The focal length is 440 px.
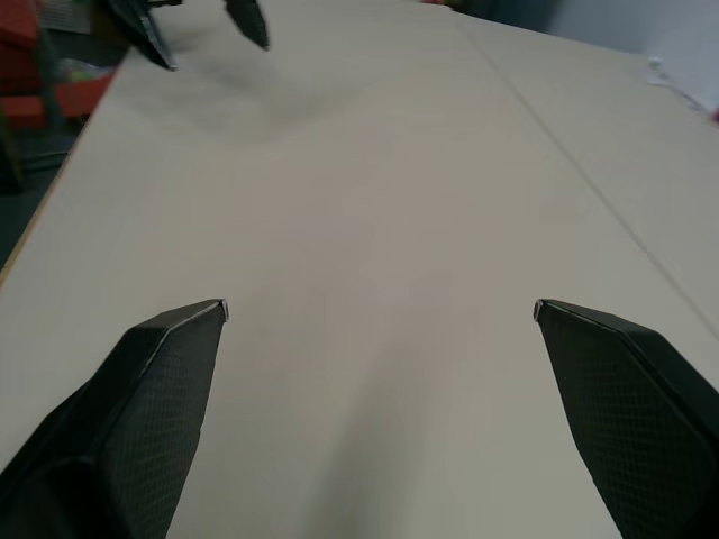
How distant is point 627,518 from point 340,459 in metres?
0.103

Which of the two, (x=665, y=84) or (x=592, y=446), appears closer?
(x=592, y=446)

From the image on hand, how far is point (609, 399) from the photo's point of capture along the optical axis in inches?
2.88

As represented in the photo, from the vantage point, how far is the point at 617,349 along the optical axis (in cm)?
7.2

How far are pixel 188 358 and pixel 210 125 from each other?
0.243 m

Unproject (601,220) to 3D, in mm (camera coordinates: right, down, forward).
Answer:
(172, -32, 311)

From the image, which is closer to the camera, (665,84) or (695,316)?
(695,316)

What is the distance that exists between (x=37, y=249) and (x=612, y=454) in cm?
22.5

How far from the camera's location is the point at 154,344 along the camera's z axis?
0.069 m

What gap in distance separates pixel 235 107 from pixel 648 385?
303mm

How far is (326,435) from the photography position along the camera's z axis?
0.159 m

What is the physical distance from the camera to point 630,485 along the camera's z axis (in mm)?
68

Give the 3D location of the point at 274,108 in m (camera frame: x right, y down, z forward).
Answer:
(-0.062, -0.113, 0.315)

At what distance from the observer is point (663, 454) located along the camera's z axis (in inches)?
2.43

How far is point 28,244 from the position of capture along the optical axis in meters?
0.193

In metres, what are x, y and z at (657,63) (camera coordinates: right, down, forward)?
(0.495, -0.338, 0.724)

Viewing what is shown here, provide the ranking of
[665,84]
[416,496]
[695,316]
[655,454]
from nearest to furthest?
[655,454] → [416,496] → [695,316] → [665,84]

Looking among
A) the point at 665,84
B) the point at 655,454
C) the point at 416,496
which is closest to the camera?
the point at 655,454

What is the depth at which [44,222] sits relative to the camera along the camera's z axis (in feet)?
0.670

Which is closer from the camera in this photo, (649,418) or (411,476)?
(649,418)

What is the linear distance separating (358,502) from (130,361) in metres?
0.109

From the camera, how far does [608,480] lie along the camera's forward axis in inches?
2.90

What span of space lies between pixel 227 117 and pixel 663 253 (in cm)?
31.3
